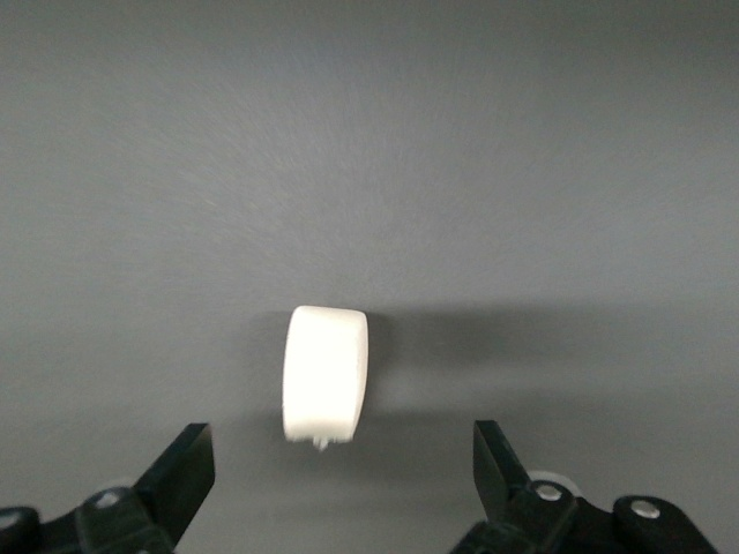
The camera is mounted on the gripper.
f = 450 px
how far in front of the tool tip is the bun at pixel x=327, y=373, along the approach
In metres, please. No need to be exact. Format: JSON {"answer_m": 0.03}
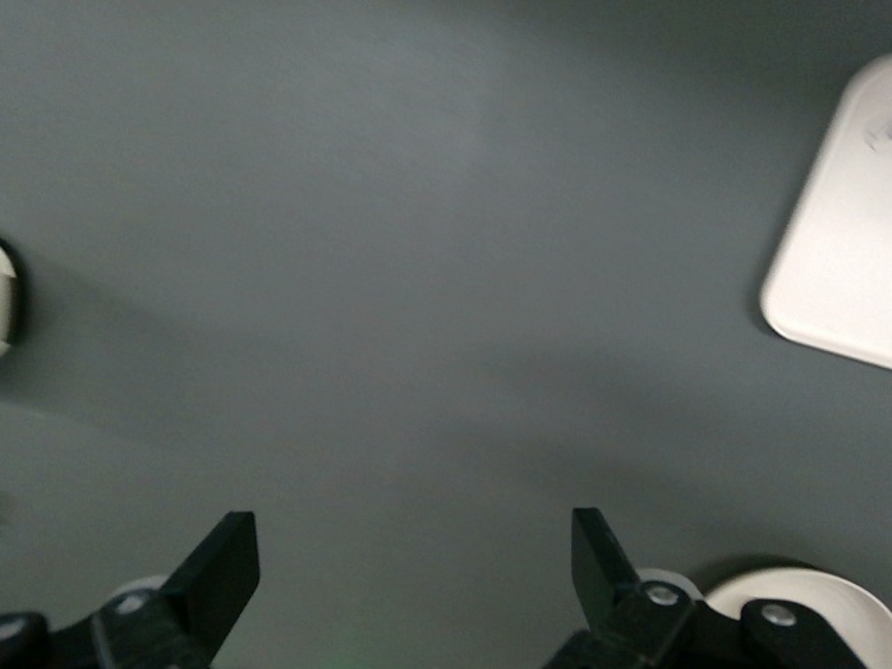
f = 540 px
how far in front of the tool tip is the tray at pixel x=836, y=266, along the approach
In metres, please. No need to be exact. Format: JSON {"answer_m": 0.28}
